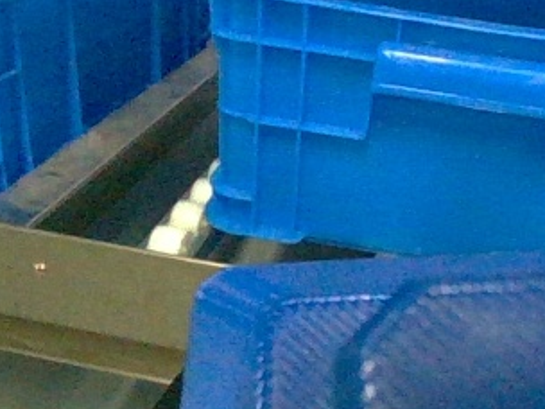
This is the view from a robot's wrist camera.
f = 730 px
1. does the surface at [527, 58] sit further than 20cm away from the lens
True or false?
true
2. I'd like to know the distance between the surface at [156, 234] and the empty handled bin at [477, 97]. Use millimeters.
236mm
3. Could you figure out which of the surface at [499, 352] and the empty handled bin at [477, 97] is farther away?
the empty handled bin at [477, 97]
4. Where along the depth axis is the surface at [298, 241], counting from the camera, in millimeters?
480mm
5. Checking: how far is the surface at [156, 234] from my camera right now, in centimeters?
50.2cm
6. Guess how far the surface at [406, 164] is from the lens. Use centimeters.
42.8cm
